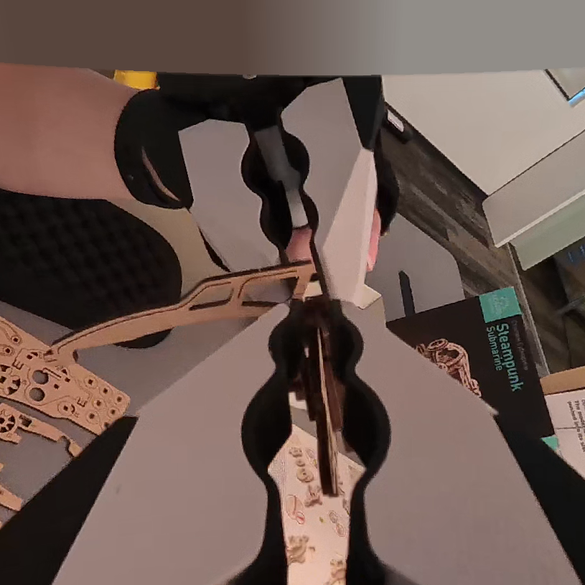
Could you tell me how far apart the point at column 470, row 123 and the point at column 240, row 346 really are in centimeters?
364.9 cm
camera to the point at column 261, row 583 distance pls
Measure in centimeters.
6.8 cm
The point at column 312, row 160 is how far from the camera in centimeters?
19.6 cm
So is the point at column 438, row 125 further from the camera than 200 cm, would you say? Yes or no?
yes
Find out if the point at column 240, row 346 is farther than 5.3 cm from the camera
Yes or no?
yes
What depth does the camera see the point at column 14, row 337 at in centimeters?
41.1 cm
Q: distance between the point at column 312, row 160 and the point at column 14, row 337 in centimeters?
30.2 cm
